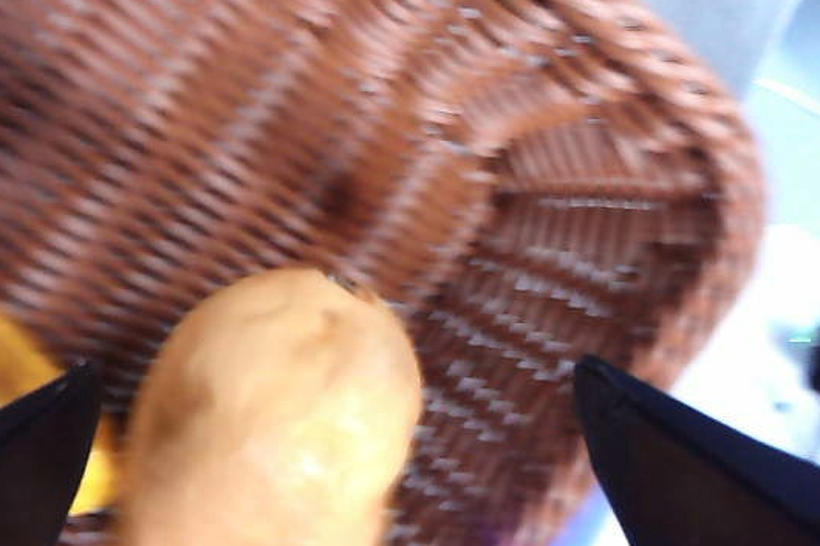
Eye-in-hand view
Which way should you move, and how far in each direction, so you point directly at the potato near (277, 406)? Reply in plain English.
13 millimeters to the left and 13 millimeters down in the gripper's own frame.
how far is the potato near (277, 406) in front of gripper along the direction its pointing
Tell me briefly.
Looks like 12 millimeters.
